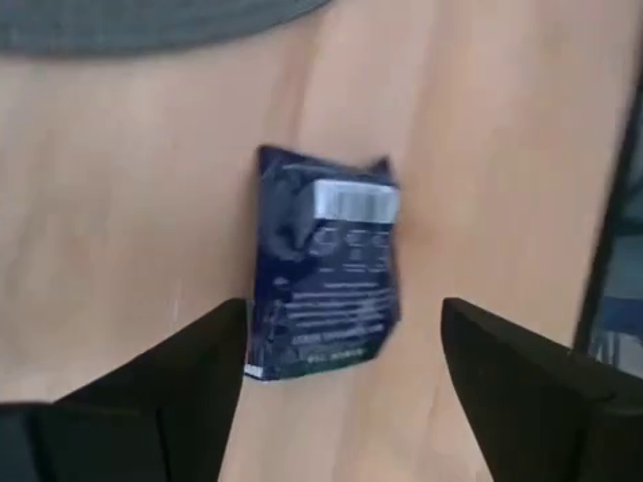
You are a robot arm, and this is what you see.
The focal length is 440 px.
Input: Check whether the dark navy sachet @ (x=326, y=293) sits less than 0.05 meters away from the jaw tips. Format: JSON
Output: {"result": true}
